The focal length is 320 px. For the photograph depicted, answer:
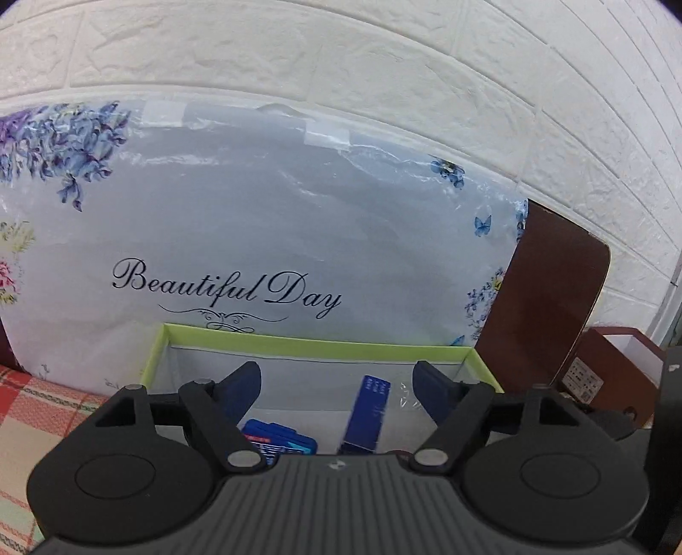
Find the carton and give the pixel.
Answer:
(367, 414)

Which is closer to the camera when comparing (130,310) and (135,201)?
(135,201)

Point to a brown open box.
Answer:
(614, 376)

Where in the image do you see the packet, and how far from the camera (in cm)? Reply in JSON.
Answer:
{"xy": [277, 440], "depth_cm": 19.4}

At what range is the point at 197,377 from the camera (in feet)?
0.796

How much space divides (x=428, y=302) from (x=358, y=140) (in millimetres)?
142

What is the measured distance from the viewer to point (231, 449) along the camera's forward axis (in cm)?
6.2

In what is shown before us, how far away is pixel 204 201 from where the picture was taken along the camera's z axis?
18.5 centimetres

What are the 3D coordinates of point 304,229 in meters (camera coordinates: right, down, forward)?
(-0.021, -0.040, 0.209)

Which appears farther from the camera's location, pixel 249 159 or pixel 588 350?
pixel 588 350

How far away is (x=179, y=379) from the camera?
0.239 metres

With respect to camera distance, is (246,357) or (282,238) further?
(246,357)

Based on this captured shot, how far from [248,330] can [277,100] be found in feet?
0.559

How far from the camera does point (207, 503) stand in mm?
45

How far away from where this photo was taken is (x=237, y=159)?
17.8 cm

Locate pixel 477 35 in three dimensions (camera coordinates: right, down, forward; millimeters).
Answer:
(116, -209, 179)

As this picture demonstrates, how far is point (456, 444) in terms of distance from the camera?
6.4cm

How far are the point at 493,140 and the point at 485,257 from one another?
103 millimetres

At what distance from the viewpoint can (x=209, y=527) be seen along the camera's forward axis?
0.039 metres

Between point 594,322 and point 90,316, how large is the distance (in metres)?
0.658
